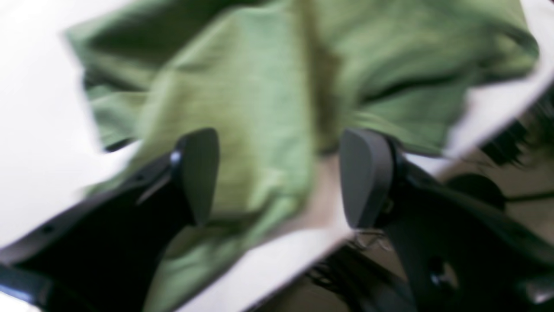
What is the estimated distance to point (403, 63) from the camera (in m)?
0.193

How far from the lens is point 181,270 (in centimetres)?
18.0

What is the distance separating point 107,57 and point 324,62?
188 millimetres

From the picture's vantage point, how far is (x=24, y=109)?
20.8 cm

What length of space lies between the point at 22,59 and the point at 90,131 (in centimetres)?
11.0

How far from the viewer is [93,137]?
198 mm

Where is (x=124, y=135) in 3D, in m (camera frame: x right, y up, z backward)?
(-0.132, 0.019, -0.196)

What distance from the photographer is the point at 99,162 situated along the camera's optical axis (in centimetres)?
19.4

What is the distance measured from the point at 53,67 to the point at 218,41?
0.158m

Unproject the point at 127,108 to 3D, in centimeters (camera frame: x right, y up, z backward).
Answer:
(-13.0, 4.2, -19.7)

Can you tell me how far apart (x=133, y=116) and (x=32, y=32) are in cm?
15.0

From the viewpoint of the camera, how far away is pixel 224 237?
187 millimetres

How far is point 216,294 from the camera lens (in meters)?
0.186

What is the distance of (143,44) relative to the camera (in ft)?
0.671
